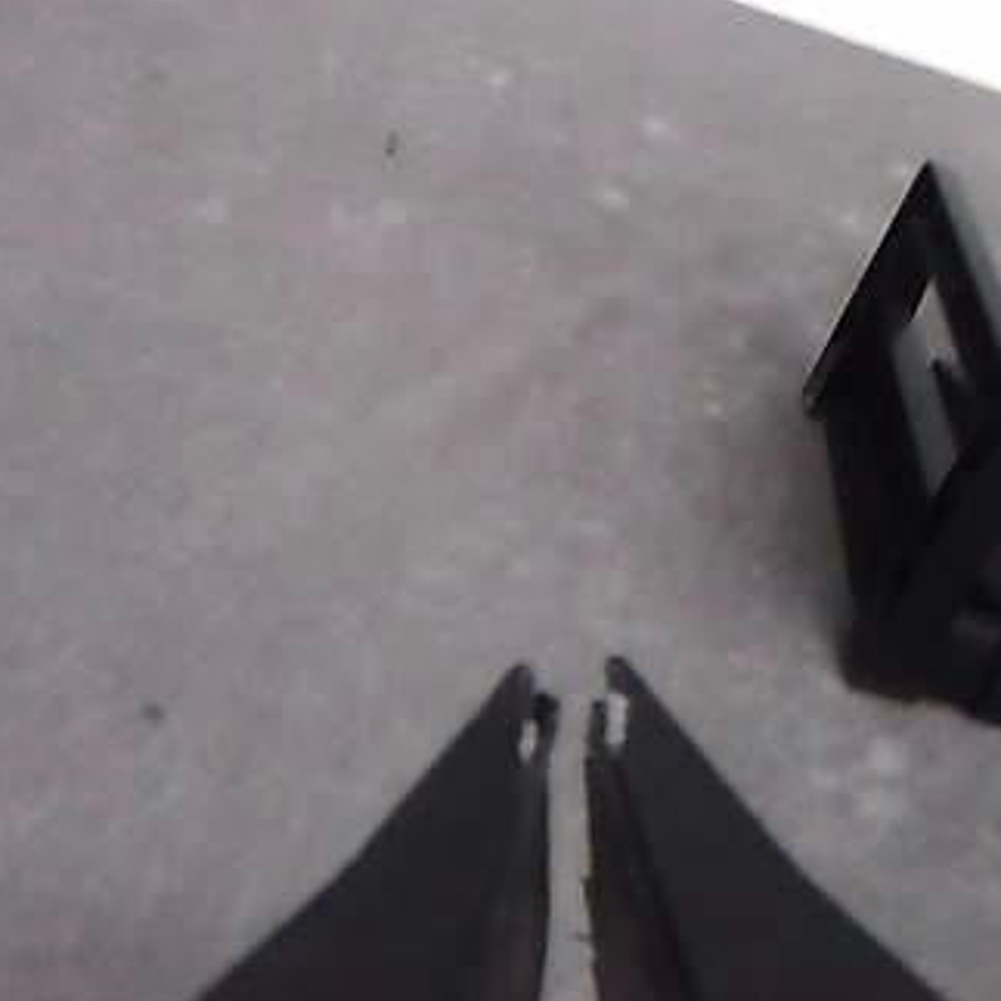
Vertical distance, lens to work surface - 20.2 centimetres
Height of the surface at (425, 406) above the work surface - 0.0 centimetres
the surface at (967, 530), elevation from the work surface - 4.7 centimetres
